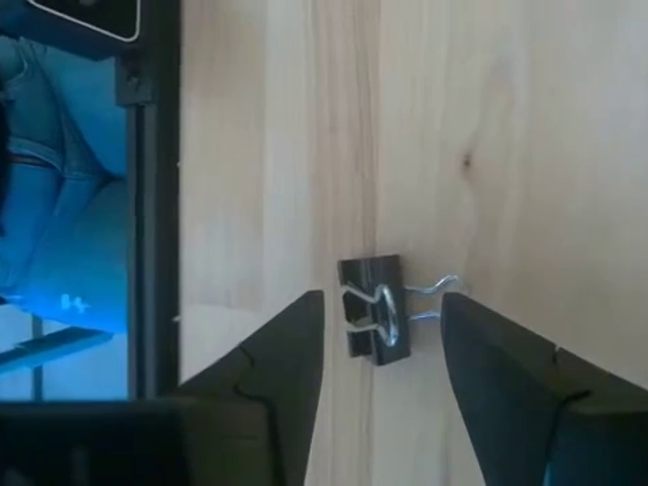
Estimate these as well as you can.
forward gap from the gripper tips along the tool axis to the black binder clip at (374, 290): 3cm.
